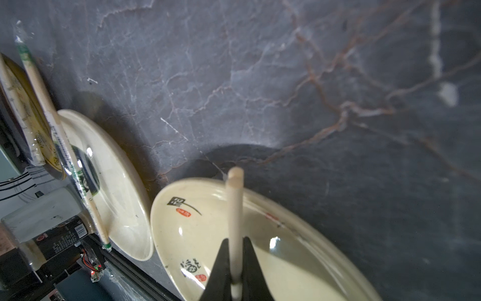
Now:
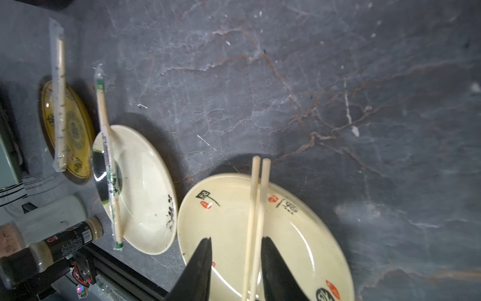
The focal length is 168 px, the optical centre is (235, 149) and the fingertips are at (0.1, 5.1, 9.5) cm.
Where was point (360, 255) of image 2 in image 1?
out of view
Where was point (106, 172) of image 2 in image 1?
[70, 170]
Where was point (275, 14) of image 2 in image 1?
out of view
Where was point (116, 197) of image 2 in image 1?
[88, 197]
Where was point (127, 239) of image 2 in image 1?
[113, 240]
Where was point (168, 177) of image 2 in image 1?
[135, 176]
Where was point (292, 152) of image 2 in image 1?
[303, 141]
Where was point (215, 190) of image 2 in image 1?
[191, 197]
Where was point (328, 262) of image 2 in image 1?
out of view
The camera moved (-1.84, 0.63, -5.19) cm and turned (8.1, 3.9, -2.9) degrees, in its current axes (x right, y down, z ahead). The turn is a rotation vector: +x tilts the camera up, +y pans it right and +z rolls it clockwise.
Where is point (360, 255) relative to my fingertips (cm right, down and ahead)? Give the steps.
Match in image 1: out of view, so can't triangulate
Depth by eye ≈ 11.6 cm
Right of the camera ≈ 8.6 cm
Down from the camera ≈ 6.8 cm
Offset = (right, down, depth) - fingertips = (8.6, 6.8, 11.6) - (0.1, 5.1, 9.5) = (8.5, 1.7, 2.1) cm
Between the fingers? no
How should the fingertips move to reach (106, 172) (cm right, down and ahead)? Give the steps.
Match in image 1: (70, 170)
Lens distortion: small
Corrected for the turn = (70, 170) rotated by (-8.1, -3.9, 2.9) degrees = (39, 188)
Disparity in x = 39 - 106 = -67 px
Pixels from centre = 39 - 235 = -196 px
Depth = (focal length × move right - pixels from centre × move ahead) / disparity = (168 × (-1.84) - (-196) × (-5.19)) / (-67) = (-309.12 - 1017.24) / (-67) = -1326.36 / (-67) = 19.8 cm
Right of the camera ≈ -15.2 cm
Down from the camera ≈ 2.5 cm
Offset = (right, down, depth) - fingertips = (-15.2, 2.5, 19.8) - (0.1, 5.1, 9.5) = (-15.3, -2.6, 10.3) cm
Between the fingers? no
